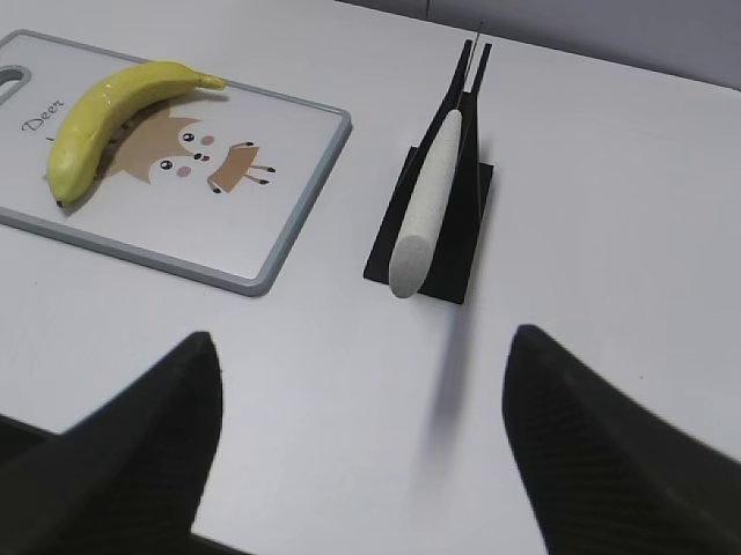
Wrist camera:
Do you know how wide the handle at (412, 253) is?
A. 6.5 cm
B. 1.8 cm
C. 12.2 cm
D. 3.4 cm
B. 1.8 cm
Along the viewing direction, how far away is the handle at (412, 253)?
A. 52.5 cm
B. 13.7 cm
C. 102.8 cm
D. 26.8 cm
D. 26.8 cm
